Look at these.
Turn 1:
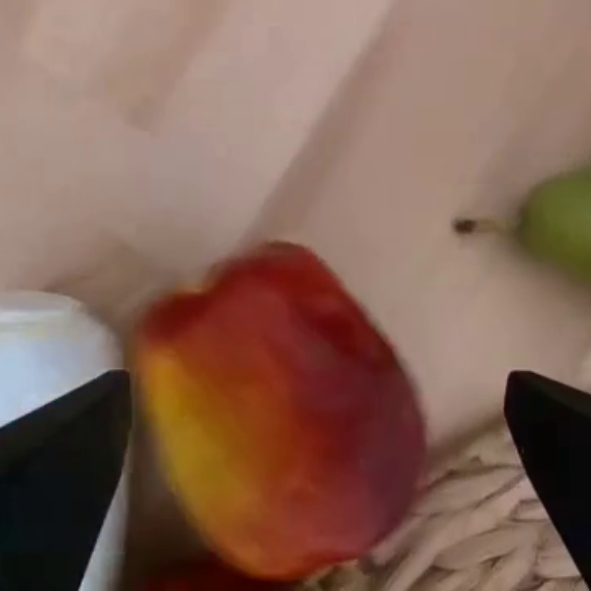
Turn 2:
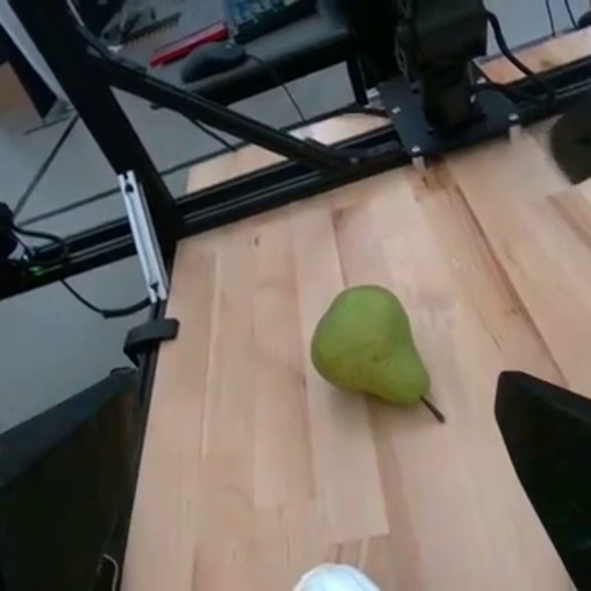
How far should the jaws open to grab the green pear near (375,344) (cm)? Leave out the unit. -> 7.4
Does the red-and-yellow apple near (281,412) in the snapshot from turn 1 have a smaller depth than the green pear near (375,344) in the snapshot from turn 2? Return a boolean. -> true
